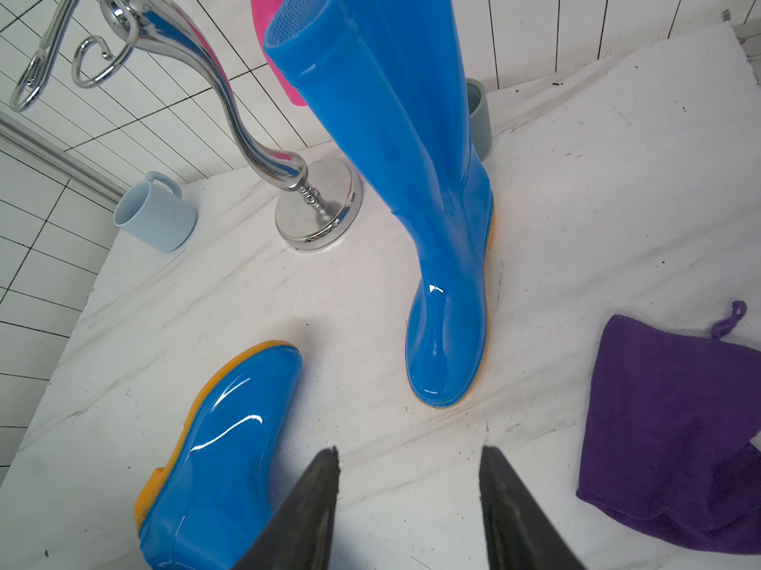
Of the two objects the purple cloth at pixel (687,396) and the orange sole at pixel (158,479), which is at the greater distance from the gripper's fingertips?
The orange sole.
Seen in this image, does the gripper lie right or left of the boot at pixel (367,56)?
Right.
In screen terms, is the purple cloth at pixel (687,396) up or down from the boot at pixel (367,56)?
Down.
If the robot picked up the boot at pixel (367,56) and carried it to the orange sole at pixel (158,479), would that object end up farther from the camera or closer to it than where it started?
Farther.
